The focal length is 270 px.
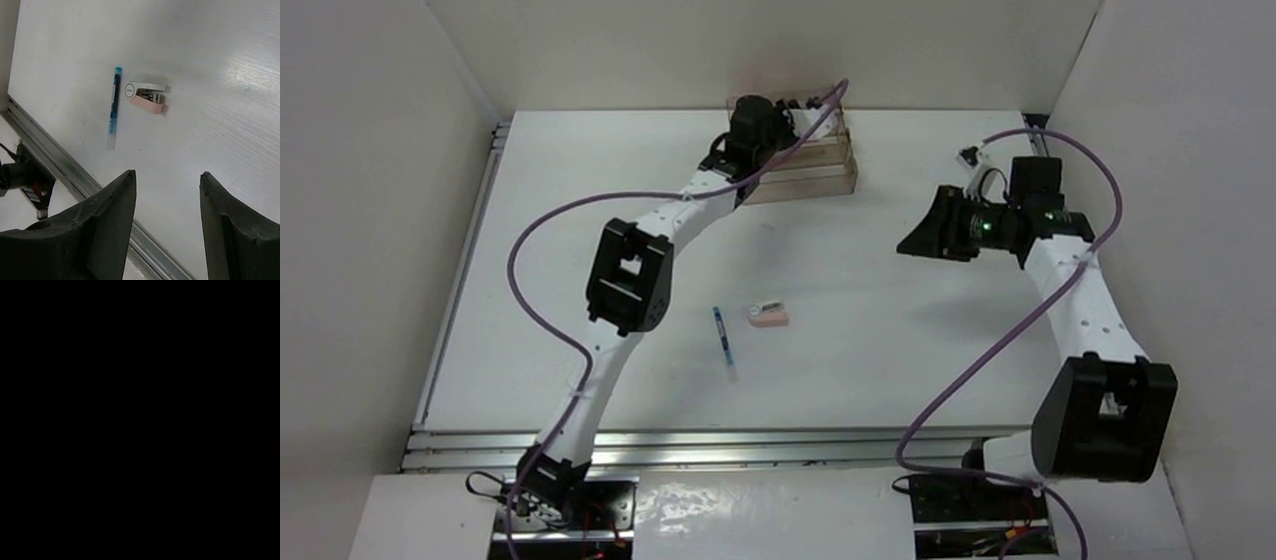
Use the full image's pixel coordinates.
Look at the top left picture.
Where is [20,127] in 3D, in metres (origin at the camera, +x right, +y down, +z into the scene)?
(-0.321, -0.034, 0.788)

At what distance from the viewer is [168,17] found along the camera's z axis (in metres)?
0.385

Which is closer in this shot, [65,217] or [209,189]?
[65,217]

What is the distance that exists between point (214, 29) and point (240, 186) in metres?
0.196

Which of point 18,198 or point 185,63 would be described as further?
point 18,198

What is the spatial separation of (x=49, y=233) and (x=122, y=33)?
1.432ft

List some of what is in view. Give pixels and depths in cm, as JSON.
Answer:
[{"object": "pen", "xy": [114, 105], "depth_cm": 47.3}, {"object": "stapler", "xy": [147, 95], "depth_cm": 39.6}]

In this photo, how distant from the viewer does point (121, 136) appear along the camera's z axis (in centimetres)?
46.9

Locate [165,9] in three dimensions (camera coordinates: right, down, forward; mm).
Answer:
(37, -186, 388)

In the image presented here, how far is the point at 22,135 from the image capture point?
75.8 cm

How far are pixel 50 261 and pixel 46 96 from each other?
65.0 centimetres

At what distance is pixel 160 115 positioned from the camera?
40.2 cm

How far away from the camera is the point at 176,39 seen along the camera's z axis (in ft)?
1.232

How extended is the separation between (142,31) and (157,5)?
4.4 centimetres

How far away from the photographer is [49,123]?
0.656 m

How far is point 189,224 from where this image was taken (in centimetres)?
37.0

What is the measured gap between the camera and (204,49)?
13.48 inches
